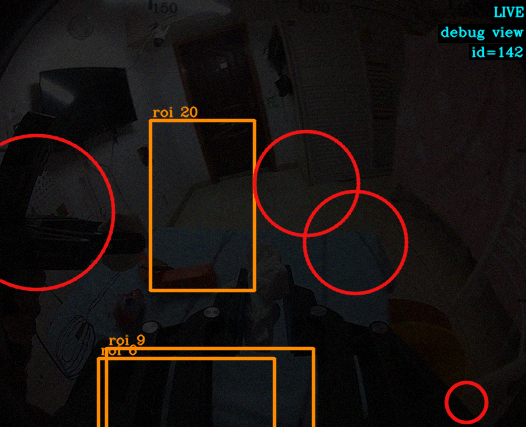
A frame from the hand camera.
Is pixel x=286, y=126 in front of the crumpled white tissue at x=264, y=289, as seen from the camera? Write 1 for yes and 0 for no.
0
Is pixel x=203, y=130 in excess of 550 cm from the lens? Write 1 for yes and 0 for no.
0
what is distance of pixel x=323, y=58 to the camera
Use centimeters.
132
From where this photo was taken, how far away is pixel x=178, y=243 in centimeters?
36
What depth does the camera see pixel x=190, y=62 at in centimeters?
172
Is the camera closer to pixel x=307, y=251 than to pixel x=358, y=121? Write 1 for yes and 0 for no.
1
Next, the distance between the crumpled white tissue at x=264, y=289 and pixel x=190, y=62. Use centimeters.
271
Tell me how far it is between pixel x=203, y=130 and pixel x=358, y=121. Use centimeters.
182
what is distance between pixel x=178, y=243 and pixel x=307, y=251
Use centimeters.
24
